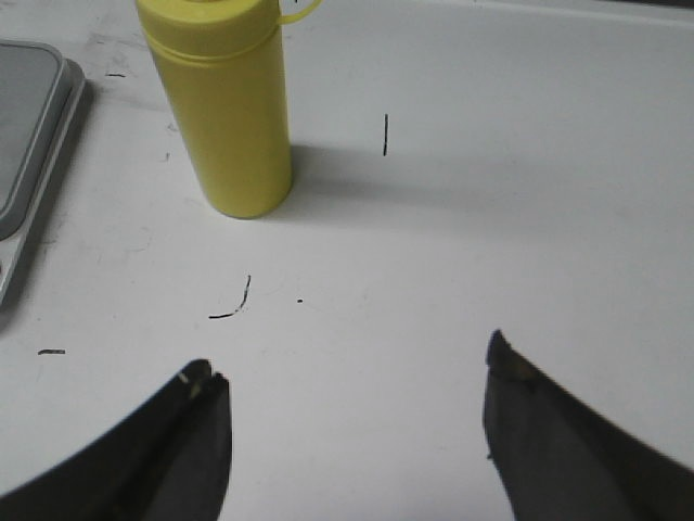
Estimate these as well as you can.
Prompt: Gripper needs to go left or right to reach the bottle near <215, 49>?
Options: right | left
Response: left

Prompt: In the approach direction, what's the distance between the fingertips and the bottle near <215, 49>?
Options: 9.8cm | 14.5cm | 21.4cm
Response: 14.5cm

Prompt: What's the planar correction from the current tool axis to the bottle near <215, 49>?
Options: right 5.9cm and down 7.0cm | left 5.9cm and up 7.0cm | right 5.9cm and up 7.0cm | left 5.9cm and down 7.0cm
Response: left 5.9cm and up 7.0cm

